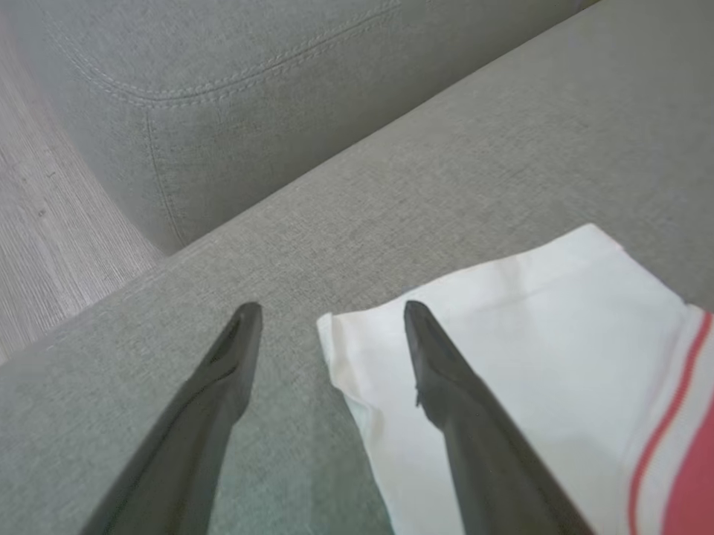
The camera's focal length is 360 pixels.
> What's the distance to the spot at pixel (52, 41) from the camera position?
8.9 inches
> Estimate the distance between the camera and the spot at pixel (628, 194).
7.0 inches
> Quick one: the spot at pixel (463, 203) or the spot at pixel (256, 120), which is farther out from the camera?
the spot at pixel (256, 120)
> Could you check if the spot at pixel (530, 171) is closer to the camera than 15 inches? Write 1 for yes and 0 for no.
1
> If I'm looking through this camera, how far away is the spot at pixel (227, 206)?
10.9 inches
> Checking: how far is the spot at pixel (69, 275) from my camera right now?
19.0 inches
